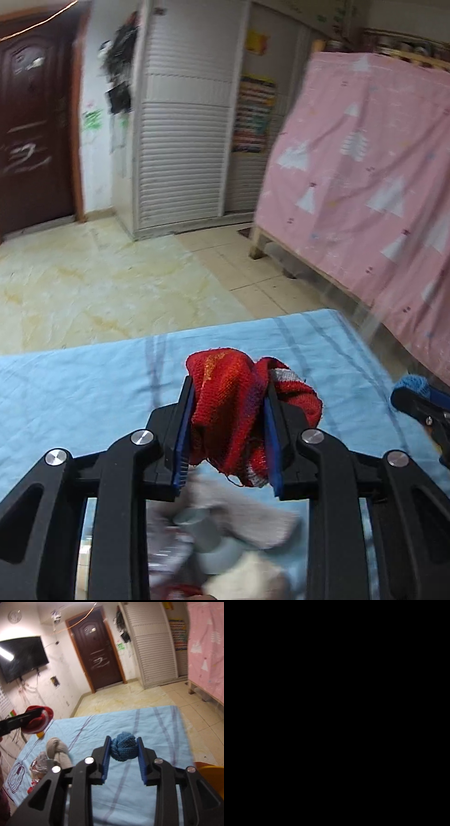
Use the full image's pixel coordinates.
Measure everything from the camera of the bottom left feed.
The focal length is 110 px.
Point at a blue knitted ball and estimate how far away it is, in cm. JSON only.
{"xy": [124, 748], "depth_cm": 10.7}
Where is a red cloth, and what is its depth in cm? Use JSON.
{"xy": [38, 720], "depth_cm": 12.6}
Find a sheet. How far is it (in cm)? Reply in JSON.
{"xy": [157, 727], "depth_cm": 24.0}
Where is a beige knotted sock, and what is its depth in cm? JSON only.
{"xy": [58, 749], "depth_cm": 20.9}
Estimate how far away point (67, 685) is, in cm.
203.6
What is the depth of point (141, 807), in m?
0.119
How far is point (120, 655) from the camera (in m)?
2.240
